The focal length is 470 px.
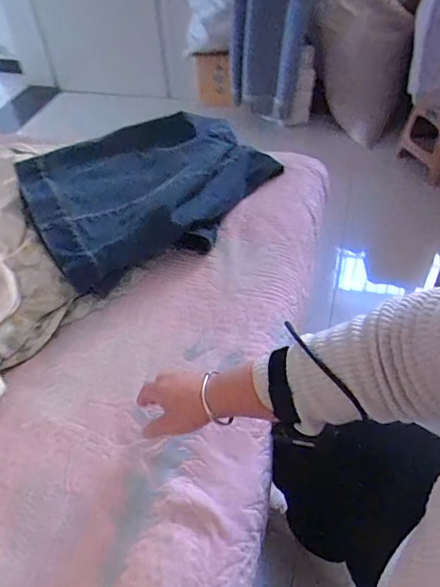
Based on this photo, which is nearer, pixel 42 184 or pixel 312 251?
pixel 42 184

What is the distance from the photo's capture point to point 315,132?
2.33 m

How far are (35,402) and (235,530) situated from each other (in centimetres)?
33.5

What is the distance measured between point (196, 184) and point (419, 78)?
4.462 ft

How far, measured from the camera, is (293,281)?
858 millimetres

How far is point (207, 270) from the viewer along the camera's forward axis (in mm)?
857

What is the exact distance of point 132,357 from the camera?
0.73m

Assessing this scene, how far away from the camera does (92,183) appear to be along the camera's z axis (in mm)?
844

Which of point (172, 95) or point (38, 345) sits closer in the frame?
point (38, 345)

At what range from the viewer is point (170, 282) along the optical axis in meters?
0.84

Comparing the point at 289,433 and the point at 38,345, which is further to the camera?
the point at 38,345

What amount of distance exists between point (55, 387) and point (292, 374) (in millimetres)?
401

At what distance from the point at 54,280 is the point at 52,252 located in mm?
46

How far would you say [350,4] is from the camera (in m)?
1.97

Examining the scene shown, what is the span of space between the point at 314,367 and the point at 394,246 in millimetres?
1468

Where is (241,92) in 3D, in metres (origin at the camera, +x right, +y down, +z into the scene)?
(0.097, -0.904, 2.118)

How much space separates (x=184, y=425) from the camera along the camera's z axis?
0.53 m

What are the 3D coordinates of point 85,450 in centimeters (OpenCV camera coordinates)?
(-18.0, 21.1, 63.1)

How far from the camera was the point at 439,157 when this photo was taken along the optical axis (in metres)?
1.89

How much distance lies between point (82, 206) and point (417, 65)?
1.52 m

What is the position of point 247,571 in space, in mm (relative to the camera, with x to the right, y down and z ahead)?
(33, 325, 553)

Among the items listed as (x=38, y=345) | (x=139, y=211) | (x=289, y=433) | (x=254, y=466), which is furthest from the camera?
(x=139, y=211)

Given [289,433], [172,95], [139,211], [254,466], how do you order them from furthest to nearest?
1. [172,95]
2. [139,211]
3. [254,466]
4. [289,433]
